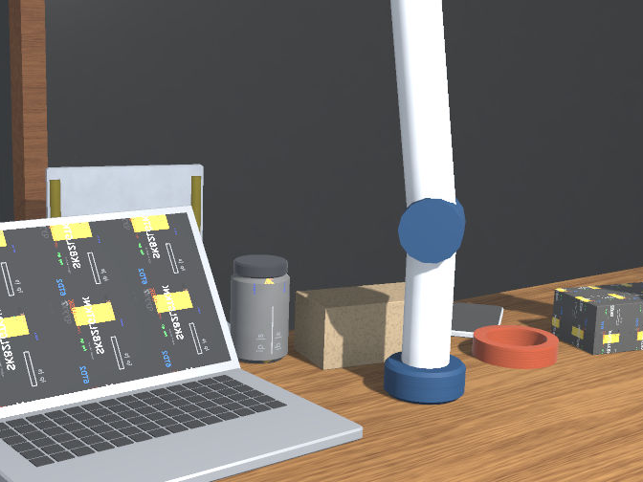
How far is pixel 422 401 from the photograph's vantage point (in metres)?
1.111

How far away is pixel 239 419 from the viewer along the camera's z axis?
3.367 feet

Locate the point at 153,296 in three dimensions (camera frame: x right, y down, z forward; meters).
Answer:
(-0.181, 0.060, 1.152)

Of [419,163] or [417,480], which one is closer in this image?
[417,480]

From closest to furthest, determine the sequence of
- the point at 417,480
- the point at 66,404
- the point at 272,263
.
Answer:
the point at 417,480, the point at 66,404, the point at 272,263

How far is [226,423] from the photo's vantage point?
1.015 meters

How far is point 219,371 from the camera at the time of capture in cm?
116.2

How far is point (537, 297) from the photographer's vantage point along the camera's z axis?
157.6 cm

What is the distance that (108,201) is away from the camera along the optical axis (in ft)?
9.351

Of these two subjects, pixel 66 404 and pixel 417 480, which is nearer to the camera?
pixel 417 480

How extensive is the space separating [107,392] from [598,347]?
1.969ft

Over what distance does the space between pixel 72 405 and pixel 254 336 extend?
0.804 feet

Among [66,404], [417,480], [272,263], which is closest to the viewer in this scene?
[417,480]

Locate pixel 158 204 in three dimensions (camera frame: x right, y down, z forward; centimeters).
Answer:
(-44.3, -10.0, 290.7)

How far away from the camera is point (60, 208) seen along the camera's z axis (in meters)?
2.798

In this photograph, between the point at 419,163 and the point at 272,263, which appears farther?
the point at 272,263

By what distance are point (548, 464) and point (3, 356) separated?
52.7 cm

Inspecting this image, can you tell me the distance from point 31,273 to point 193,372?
20.0 cm

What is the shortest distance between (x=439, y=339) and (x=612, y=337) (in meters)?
0.304

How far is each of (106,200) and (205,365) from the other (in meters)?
1.767

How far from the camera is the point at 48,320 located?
107.5cm

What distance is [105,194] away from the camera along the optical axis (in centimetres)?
284.3

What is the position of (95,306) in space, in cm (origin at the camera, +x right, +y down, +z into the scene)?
(-23.4, 6.8, 110.9)
